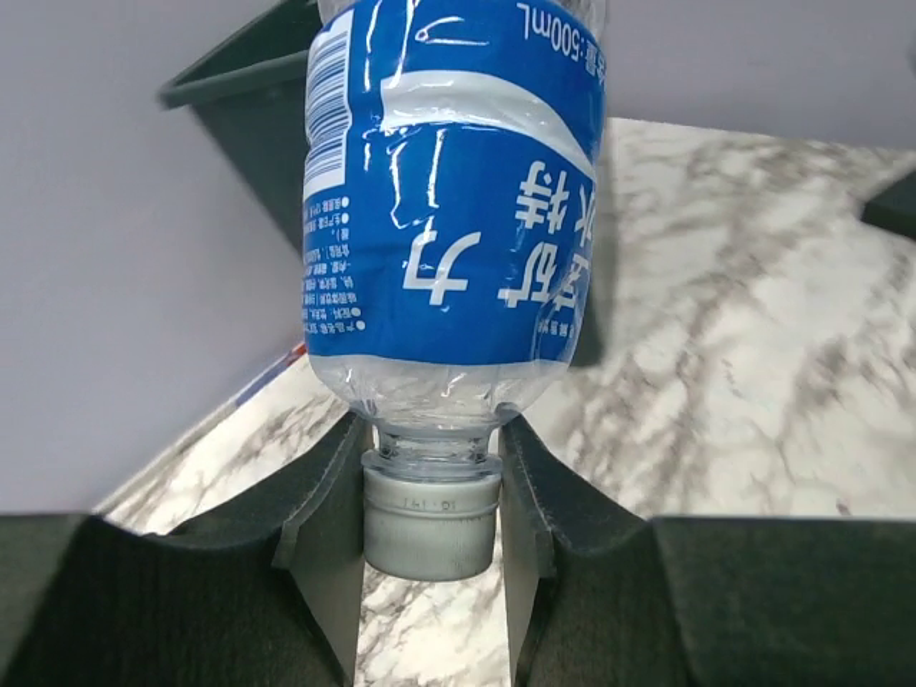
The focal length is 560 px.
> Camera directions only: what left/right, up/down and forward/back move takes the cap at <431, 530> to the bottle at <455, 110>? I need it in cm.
0.5 centimetres to the right, then 7.6 centimetres up, then 1.2 centimetres back
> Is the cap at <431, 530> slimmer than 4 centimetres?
yes
